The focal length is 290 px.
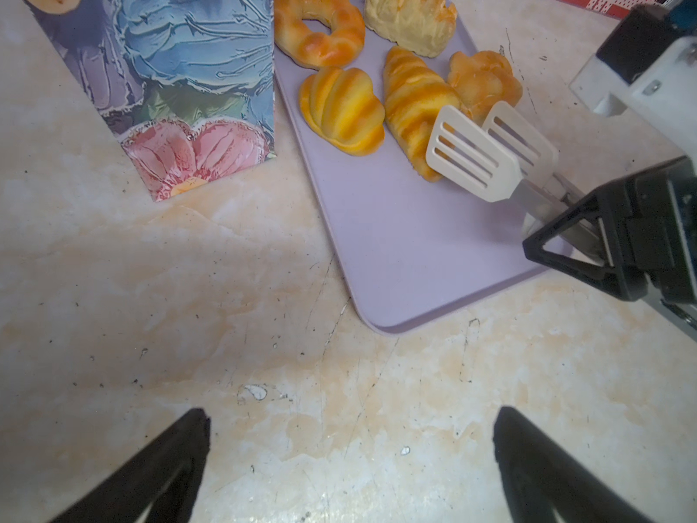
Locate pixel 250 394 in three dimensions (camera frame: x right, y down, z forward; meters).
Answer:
(-0.073, 0.093, 0.221)

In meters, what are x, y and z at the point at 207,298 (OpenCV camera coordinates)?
(-0.111, 0.027, 0.232)

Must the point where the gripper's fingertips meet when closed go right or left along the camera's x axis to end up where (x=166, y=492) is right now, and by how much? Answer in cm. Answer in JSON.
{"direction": "left", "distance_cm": 5.1}

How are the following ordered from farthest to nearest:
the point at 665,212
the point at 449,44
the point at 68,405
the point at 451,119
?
the point at 449,44 → the point at 451,119 → the point at 68,405 → the point at 665,212

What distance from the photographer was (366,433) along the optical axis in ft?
0.76

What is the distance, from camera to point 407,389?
0.820 ft

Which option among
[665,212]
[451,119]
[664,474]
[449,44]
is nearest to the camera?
[665,212]

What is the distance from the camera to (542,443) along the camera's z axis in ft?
0.25

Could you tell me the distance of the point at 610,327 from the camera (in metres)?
0.32

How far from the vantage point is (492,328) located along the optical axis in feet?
0.94

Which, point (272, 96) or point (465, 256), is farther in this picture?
point (465, 256)

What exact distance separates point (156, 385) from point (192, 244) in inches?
3.94

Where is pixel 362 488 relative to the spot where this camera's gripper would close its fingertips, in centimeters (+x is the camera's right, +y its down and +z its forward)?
(1.1, 10.9, 12.7)

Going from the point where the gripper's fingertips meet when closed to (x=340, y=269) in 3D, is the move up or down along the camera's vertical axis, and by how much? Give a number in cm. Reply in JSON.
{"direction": "up", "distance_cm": 4.4}

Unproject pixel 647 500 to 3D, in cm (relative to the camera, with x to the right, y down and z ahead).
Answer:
(28.0, 21.0, 27.5)

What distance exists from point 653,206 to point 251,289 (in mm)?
259

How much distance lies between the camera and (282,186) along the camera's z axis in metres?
0.27

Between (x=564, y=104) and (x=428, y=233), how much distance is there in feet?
1.04

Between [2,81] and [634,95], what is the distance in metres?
0.45

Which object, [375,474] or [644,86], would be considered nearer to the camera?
[644,86]

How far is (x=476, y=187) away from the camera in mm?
253

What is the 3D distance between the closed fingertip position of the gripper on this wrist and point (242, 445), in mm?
157

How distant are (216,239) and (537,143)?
289 millimetres

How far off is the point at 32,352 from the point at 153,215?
4.45 inches

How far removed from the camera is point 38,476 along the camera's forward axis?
182 millimetres

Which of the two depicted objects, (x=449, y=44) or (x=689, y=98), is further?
(x=449, y=44)

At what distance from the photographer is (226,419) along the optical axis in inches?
8.39
